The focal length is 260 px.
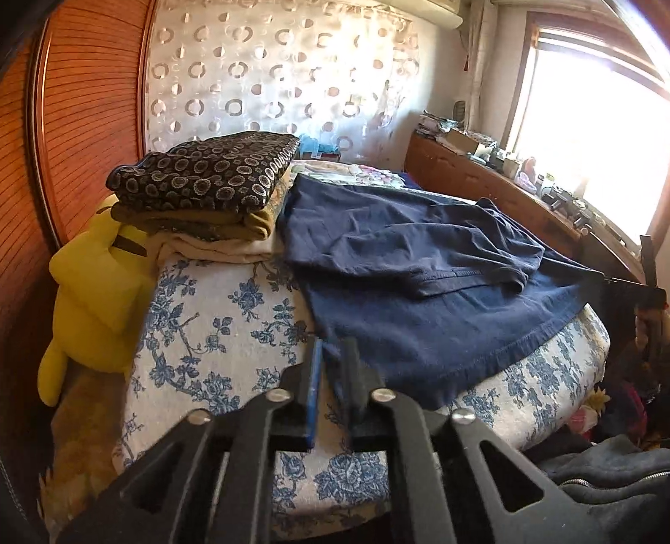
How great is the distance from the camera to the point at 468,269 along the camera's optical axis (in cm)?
30.3

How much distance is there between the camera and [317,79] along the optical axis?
1.64 m

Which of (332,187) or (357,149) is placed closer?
(332,187)

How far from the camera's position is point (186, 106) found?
1463 mm

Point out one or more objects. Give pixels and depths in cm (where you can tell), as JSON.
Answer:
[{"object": "navy shirt", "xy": [419, 258], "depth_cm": 29.1}, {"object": "blue-floral bed cover", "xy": [215, 318], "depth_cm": 19.5}, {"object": "yellow plush toy", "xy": [94, 284]}]

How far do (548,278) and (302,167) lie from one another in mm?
1272

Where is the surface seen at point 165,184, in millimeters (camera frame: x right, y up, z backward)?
(-152, 80, -187)

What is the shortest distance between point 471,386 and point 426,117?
2393 millimetres

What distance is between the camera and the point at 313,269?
24.8 cm

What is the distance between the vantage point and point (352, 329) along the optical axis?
0.20 meters

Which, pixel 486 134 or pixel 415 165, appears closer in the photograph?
pixel 486 134

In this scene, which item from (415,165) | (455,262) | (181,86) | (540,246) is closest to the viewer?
(455,262)

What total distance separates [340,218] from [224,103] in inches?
76.54

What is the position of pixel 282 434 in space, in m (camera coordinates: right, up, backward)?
(-0.015, -0.046, -0.062)

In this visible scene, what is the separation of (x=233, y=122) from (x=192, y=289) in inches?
79.15

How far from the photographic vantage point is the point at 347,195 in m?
0.38

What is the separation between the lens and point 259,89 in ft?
5.16

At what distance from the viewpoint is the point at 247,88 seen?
1533 mm
